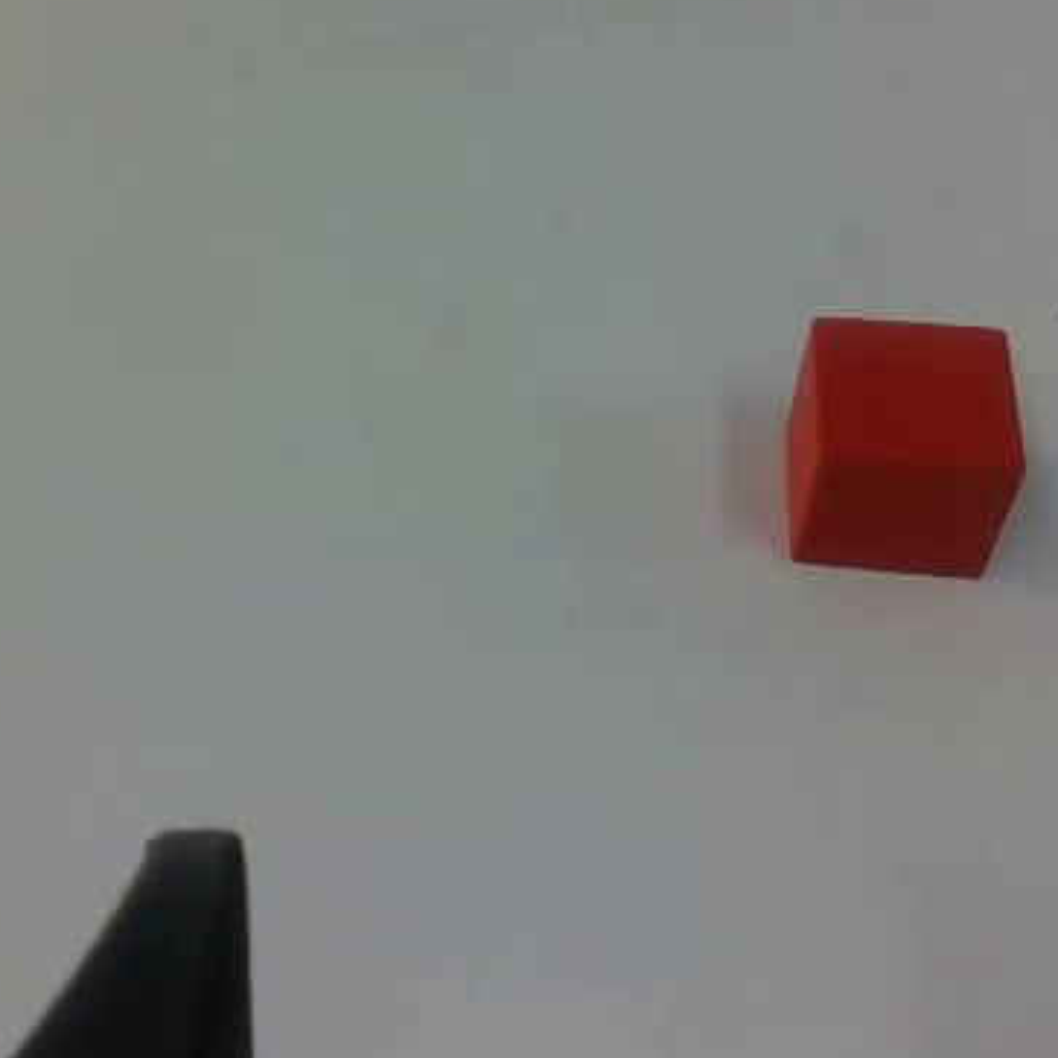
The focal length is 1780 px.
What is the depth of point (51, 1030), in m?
0.086
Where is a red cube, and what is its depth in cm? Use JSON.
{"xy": [904, 441], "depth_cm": 44.2}
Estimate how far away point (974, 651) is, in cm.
45.8
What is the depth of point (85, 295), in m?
0.558
